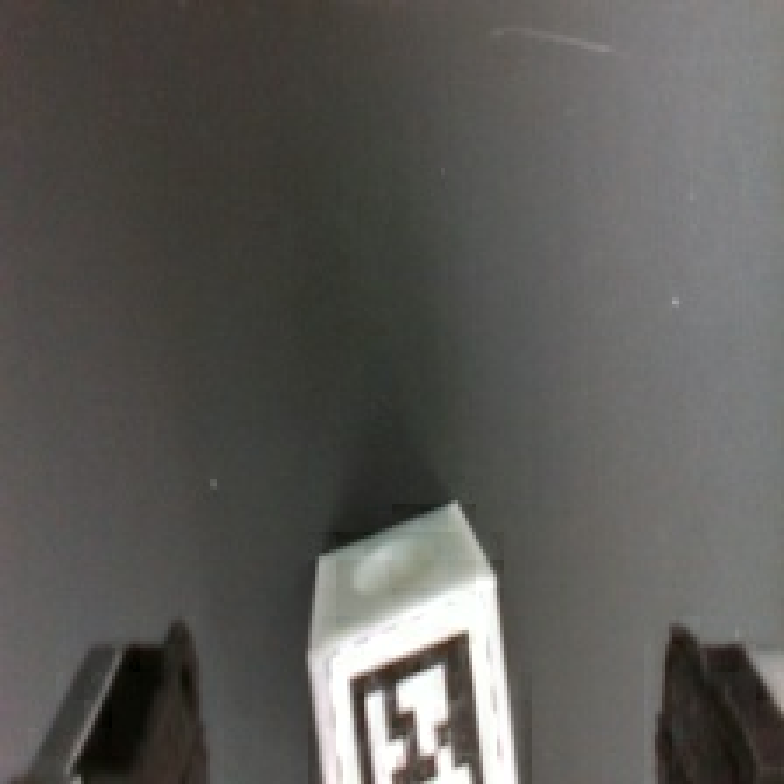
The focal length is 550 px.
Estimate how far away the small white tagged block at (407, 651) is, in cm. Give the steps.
Real size ≈ 3.1 cm
Opposite edges: (308, 663), (503, 641)
Apparent size = √((503 - 308)² + (663 - 641)²) = 196 px
Distance from the camera = focal length × real size / apparent size = 550 × 3.1 / 196 = 8.7 cm
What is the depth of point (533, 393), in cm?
11.8
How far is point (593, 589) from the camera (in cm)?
12.2
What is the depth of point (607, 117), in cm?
11.7
